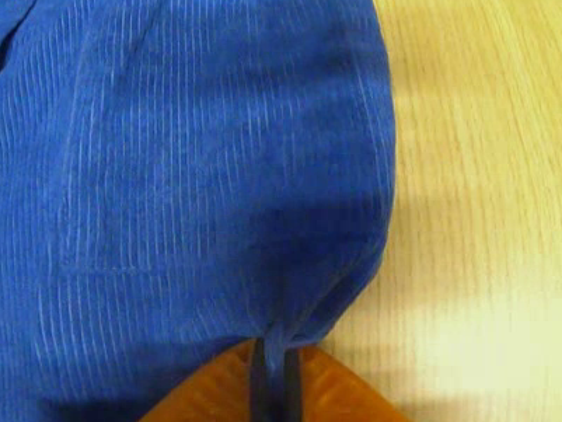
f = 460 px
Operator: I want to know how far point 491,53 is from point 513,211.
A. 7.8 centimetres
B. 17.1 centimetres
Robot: A. 7.8 centimetres
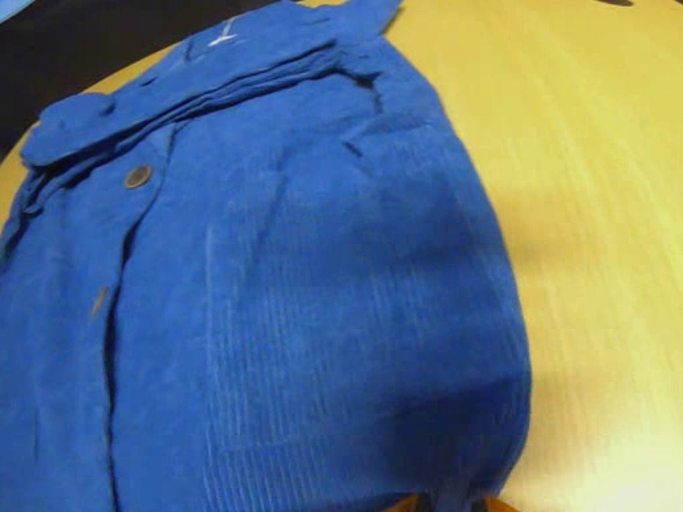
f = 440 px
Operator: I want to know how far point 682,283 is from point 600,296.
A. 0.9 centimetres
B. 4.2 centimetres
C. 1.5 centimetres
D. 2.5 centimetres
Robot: B. 4.2 centimetres
